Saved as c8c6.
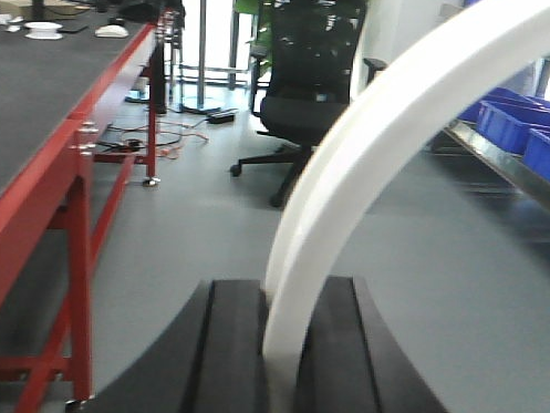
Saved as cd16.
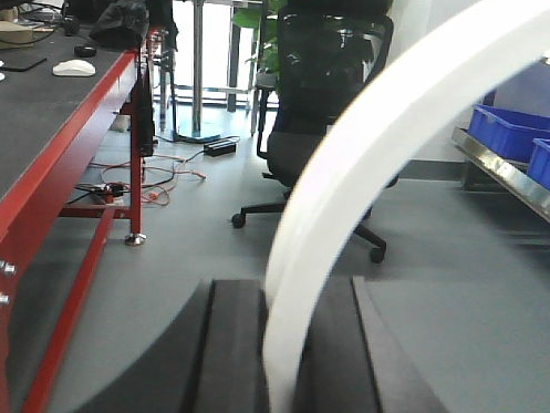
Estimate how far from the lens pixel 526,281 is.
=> Pixel 526,281 sits about 2.13 m away.
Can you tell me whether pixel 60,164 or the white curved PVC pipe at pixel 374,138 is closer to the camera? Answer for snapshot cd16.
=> The nearer one is the white curved PVC pipe at pixel 374,138.
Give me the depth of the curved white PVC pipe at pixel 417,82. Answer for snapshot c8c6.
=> That's 0.08 m.
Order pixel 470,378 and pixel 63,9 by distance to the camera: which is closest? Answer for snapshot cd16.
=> Pixel 470,378, by the look of it.
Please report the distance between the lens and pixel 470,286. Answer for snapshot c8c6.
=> Close to 2.03 m.
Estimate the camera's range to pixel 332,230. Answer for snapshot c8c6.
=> 0.08 m, roughly.
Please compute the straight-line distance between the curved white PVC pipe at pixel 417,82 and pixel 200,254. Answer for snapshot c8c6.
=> They're about 2.00 m apart.
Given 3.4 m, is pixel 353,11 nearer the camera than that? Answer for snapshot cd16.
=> Yes
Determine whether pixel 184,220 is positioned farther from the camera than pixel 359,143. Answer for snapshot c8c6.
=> Yes
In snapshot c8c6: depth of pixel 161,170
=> Maybe 2.65 m.
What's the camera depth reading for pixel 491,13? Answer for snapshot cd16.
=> Depth: 0.08 m.
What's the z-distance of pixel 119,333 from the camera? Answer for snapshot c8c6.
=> About 1.64 m from the camera.
